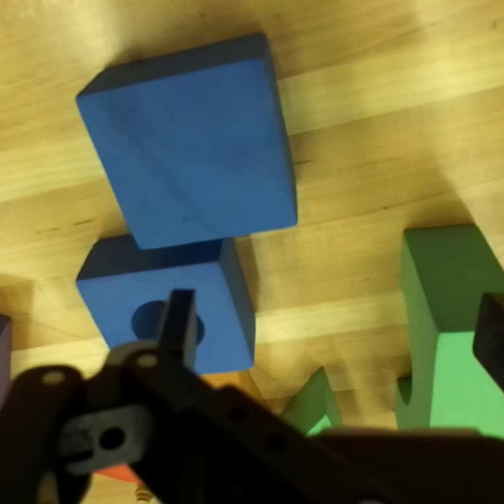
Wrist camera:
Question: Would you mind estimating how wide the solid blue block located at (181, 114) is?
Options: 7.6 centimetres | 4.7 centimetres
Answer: 7.6 centimetres

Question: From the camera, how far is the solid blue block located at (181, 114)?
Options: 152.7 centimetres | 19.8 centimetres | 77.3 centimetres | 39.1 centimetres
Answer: 19.8 centimetres

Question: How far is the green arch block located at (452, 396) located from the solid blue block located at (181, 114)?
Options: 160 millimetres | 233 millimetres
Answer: 160 millimetres

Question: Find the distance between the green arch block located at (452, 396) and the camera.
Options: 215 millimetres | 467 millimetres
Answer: 215 millimetres

